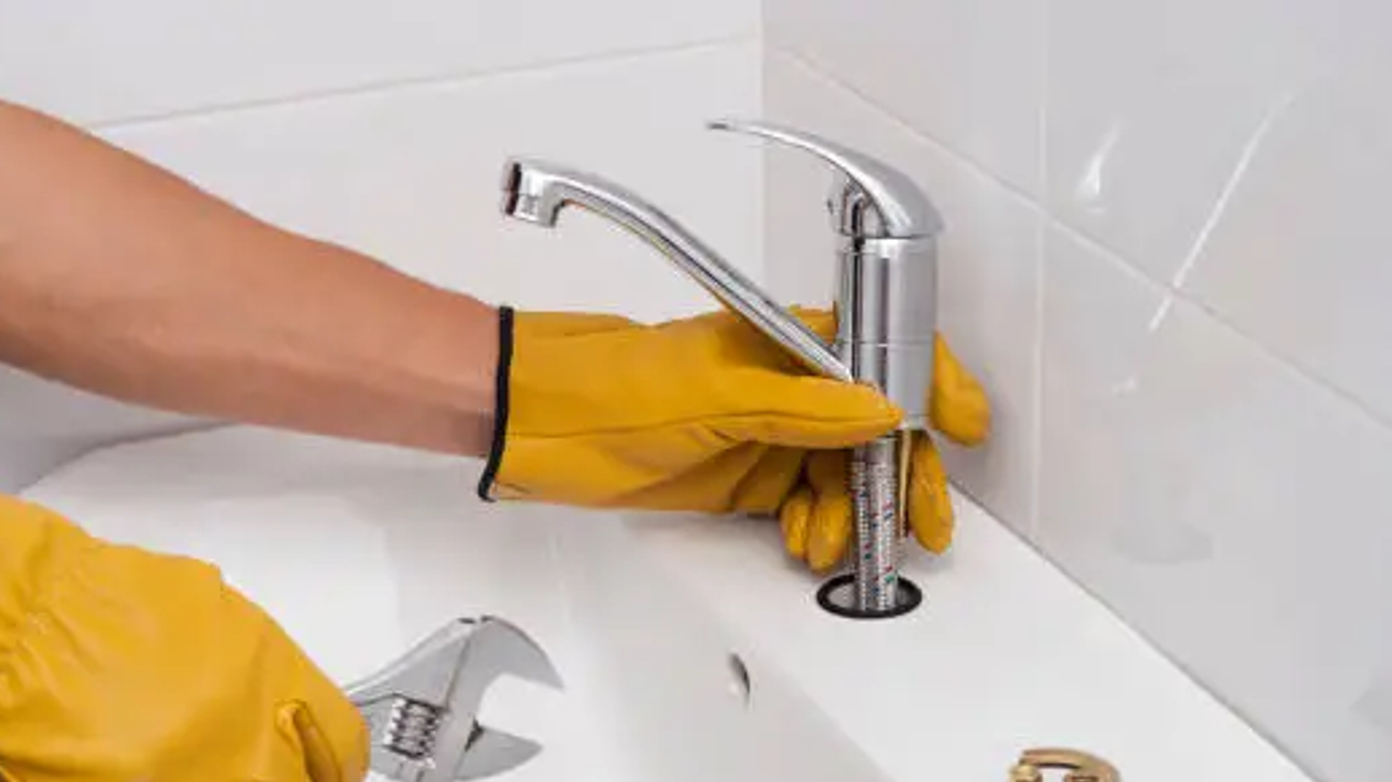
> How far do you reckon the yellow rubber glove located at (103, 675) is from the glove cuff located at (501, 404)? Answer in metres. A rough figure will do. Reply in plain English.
From the yellow rubber glove located at (103, 675) to the glove cuff located at (501, 404) it is 0.3 meters.
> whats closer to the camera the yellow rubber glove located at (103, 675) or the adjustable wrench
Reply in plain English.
Comparing how far the yellow rubber glove located at (103, 675) and the adjustable wrench are from the camera, the nearer is the yellow rubber glove.
